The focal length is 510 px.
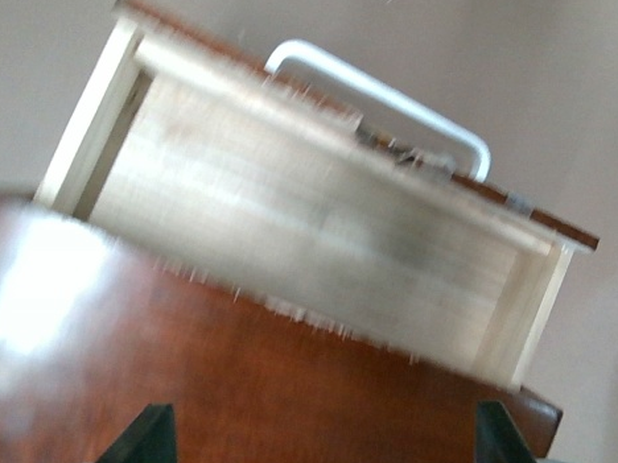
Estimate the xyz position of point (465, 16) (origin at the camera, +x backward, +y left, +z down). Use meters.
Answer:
(-0.494, -0.155, -0.214)

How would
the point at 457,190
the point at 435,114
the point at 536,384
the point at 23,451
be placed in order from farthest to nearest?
1. the point at 536,384
2. the point at 435,114
3. the point at 457,190
4. the point at 23,451

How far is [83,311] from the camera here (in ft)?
0.835

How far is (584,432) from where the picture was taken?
0.556 meters

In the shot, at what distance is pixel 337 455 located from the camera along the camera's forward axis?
284 millimetres

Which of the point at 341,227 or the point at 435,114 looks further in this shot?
the point at 435,114

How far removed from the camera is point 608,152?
0.535m

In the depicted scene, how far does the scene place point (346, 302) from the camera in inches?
14.78

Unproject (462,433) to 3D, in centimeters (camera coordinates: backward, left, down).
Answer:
(-29.8, -9.2, 12.1)

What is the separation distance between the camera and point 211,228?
353mm

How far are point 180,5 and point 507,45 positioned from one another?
0.318 metres

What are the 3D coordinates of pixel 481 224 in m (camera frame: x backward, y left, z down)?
(-0.379, -0.131, -0.005)

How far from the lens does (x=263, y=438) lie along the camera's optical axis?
275 millimetres

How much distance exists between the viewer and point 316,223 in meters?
0.366

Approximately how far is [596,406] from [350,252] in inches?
15.61

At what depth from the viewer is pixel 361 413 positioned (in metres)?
0.285

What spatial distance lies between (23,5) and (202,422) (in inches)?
14.49

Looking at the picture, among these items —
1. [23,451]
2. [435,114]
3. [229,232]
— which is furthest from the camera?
[435,114]

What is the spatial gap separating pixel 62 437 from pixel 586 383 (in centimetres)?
52.9

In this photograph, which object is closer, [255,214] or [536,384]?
[255,214]

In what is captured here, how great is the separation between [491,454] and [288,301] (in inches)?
9.85

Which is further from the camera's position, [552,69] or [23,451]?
[552,69]

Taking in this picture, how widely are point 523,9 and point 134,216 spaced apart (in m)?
0.430
